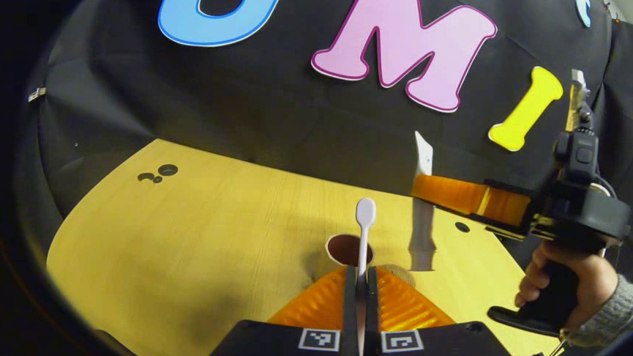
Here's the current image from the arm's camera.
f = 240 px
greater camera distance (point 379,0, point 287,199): point 287,199
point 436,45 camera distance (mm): 367
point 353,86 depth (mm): 449
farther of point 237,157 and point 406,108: point 237,157
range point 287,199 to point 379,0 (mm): 527
